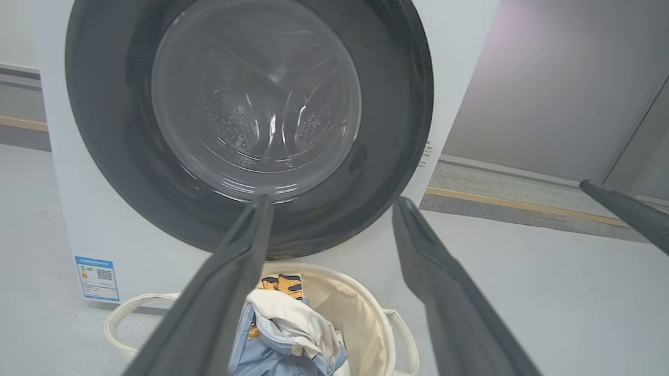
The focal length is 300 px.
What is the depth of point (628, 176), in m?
1.513
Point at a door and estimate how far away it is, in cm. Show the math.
Location: (103, 111)
Edges: (71, 107), (431, 107)
Span in the image = 431 - 71 = 360 px
True span ≈ 47.5 cm
Depth = focal length · true span / span in the image = 300 · 47.5 / 360 = 39.6 cm
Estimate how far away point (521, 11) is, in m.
1.226
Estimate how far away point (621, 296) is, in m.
1.015
